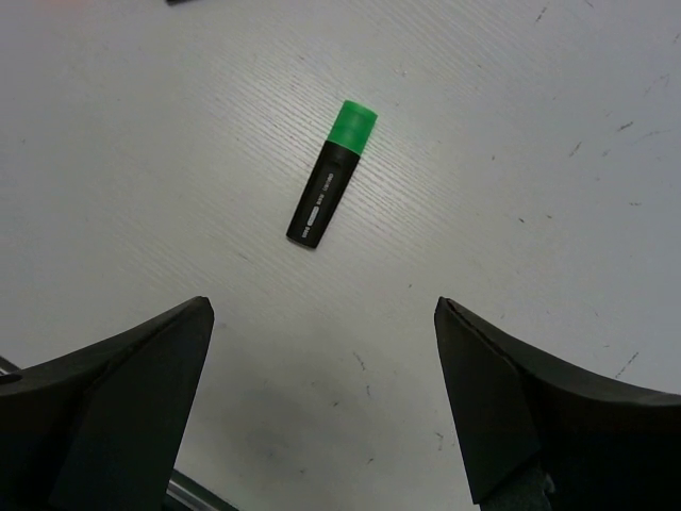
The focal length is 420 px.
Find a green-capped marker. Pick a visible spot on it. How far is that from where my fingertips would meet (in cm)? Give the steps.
Where the fingertips would meet: at (323, 308), depth ≈ 14.9 cm
Green-capped marker: at (346, 141), depth ≈ 28.7 cm
Ahead = object depth - fingertip depth = 28.7 - 14.9 = 13.8 cm
Right of the fingertips ≈ 1.0 cm
Down from the fingertips ≈ -10.0 cm
Distance = √(ahead² + right² + down²) = √(13.8² + 1.0² + (-10.0)²) = 17.1 cm
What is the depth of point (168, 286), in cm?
29.8
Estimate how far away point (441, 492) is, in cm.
31.6
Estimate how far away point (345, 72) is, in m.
0.302
